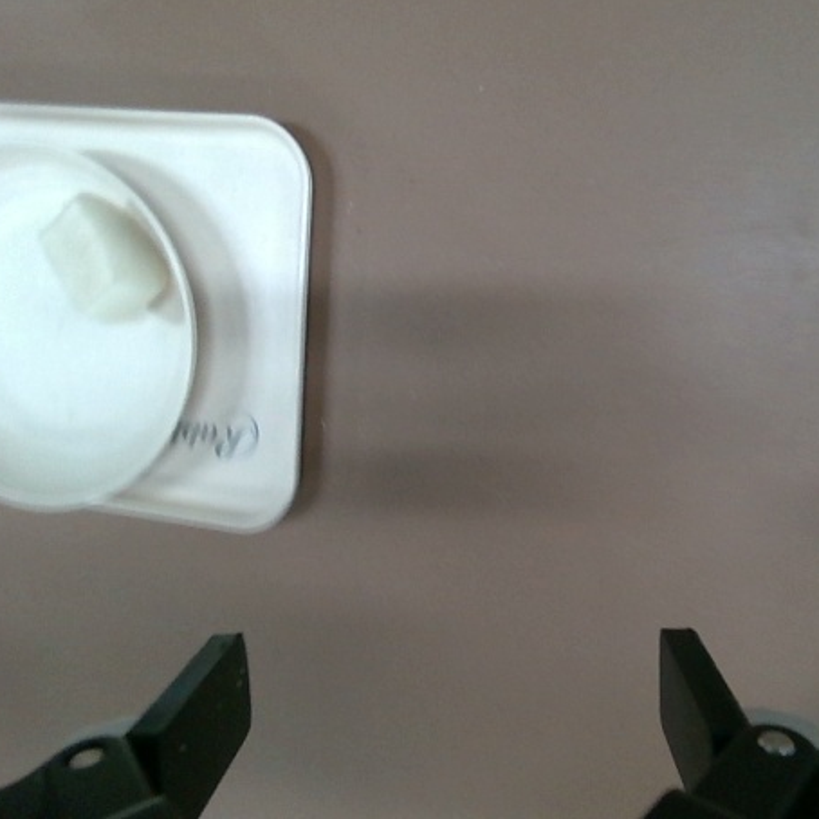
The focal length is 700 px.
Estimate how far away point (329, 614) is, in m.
0.394
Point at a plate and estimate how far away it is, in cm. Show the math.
Position in the image: (53, 403)
Opposite edges: (56, 150), (56, 509)
Size in pixels = 509 - 150 = 359 px
True size ≈ 20.0 cm
Distance from the camera = focal length * true size / size in pixels = 700 * 20.0 / 359 = 39.0 cm
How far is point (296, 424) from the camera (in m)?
0.378
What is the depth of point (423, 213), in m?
0.353
